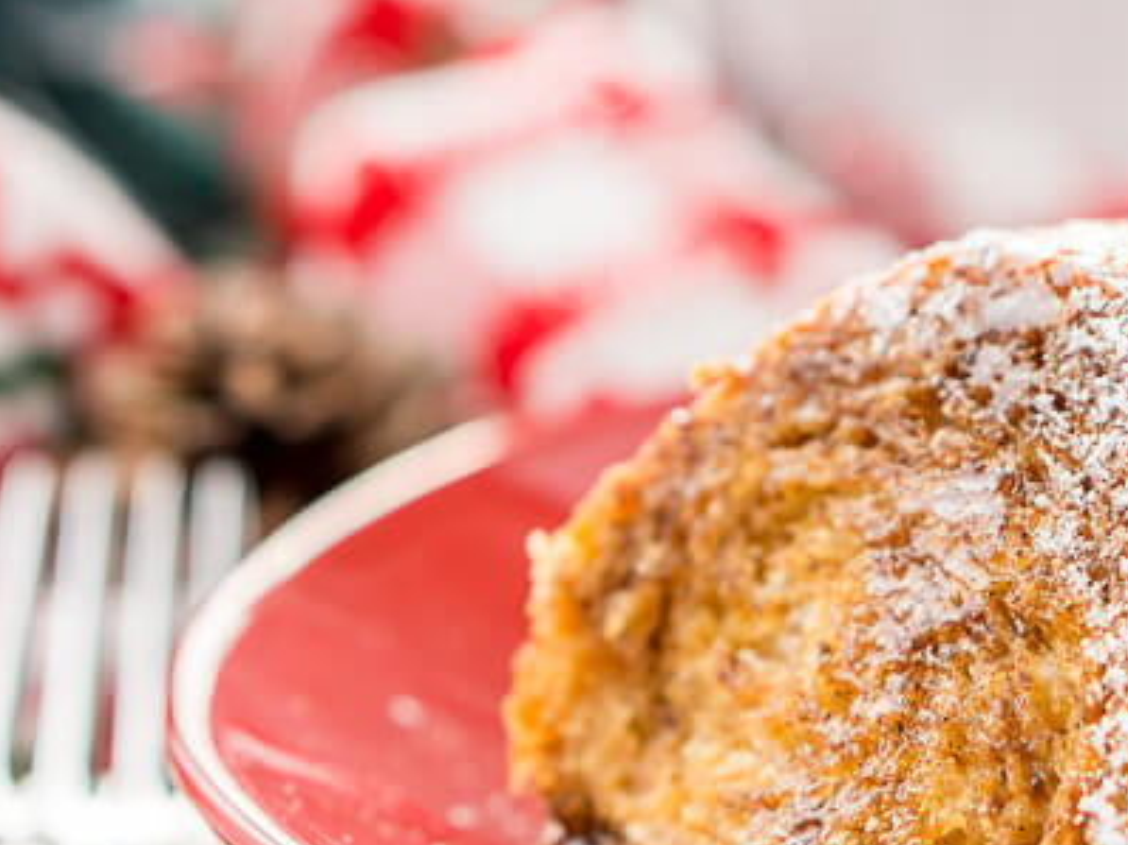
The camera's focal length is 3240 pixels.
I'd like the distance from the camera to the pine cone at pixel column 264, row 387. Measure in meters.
0.396 m
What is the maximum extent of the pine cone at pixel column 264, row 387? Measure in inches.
1.8 in
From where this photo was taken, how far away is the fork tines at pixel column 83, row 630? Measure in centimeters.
33.1 cm
